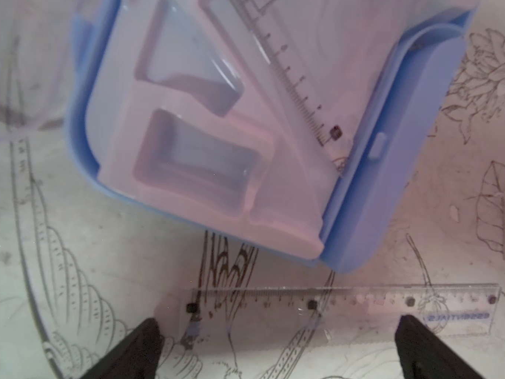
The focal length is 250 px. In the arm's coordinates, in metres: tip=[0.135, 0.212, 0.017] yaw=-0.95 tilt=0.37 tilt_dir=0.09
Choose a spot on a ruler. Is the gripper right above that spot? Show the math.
Ruler: pixel (352, 315)
Spot straight below the gripper: (274, 311)
Gap right in the image: about 0.038 m
Gap up in the image: about -0.006 m
Image right, in the arm's axes = (cos(yaw), sin(yaw)) = (cos(-0.95), sin(-0.95)) = (0.582, -0.813)
Image up, in the arm's axes = (-sin(yaw), cos(yaw)) = (0.813, 0.582)
Move = gap right * image right + gap up * image up = 0.038 * (0.582, -0.813) + (-0.006) * (0.813, 0.582) = (0.017, -0.034) m
New position = tip + move = (0.135, 0.212) + (0.017, -0.034) = (0.152, 0.178) m
Distance to move = sqrt(0.017^2 + (-0.034)^2) = 0.038 m
Lined up (within 0.02 m)? 0.038 >= 0.02, so no
